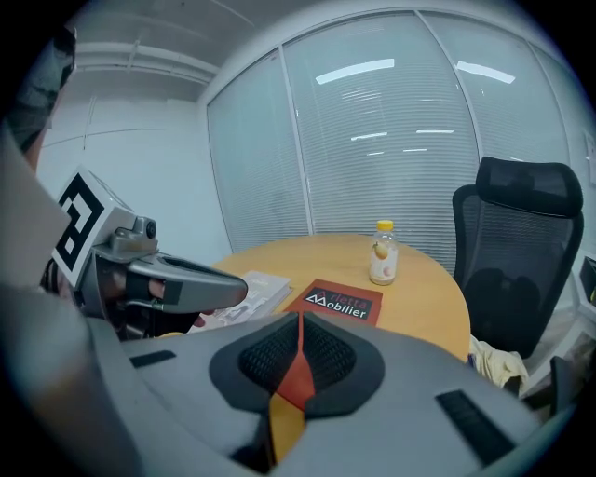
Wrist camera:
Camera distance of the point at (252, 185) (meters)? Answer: 1.134 meters.
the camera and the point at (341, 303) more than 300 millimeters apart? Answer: No.
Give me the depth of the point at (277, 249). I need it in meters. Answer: 0.760 meters.
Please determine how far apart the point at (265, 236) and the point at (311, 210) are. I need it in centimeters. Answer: 50.9 centimeters.
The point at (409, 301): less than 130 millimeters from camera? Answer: No.
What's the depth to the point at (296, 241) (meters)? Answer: 0.850 meters.
